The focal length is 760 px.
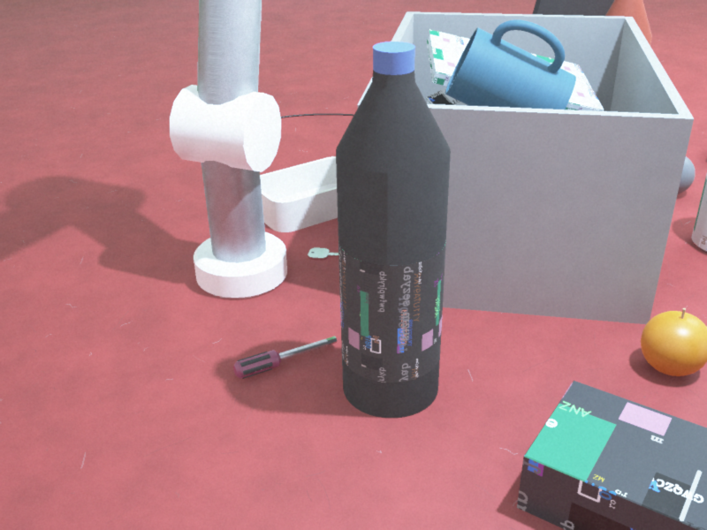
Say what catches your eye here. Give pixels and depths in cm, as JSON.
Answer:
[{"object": "tray", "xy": [297, 187], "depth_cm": 105.5}, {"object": "key", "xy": [321, 253], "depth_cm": 90.9}, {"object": "screwdriver", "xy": [273, 359], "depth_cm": 71.6}, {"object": "mug", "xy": [511, 71], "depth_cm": 77.0}]

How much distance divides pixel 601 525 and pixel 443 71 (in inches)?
20.05

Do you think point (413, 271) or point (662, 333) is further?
point (662, 333)

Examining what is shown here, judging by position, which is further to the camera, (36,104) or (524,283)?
(36,104)

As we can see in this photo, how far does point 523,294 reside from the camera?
0.786m

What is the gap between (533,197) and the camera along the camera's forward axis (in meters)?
0.730

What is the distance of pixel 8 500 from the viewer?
590mm

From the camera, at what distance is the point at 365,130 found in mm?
552

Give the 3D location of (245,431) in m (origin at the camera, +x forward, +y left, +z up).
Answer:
(0.652, 0.093, -0.143)

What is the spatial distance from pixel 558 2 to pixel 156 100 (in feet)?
2.444

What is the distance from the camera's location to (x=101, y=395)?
0.697 m

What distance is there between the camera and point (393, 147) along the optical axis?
0.545 m

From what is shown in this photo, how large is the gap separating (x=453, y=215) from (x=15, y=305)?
0.484 metres

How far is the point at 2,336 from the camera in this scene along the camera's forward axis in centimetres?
77.9

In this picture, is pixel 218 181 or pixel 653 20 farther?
pixel 653 20

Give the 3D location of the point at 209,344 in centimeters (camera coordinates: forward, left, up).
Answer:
(76.2, 14.4, -7.9)

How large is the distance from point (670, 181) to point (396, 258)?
29.3 cm

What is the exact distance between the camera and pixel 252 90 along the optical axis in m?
0.760
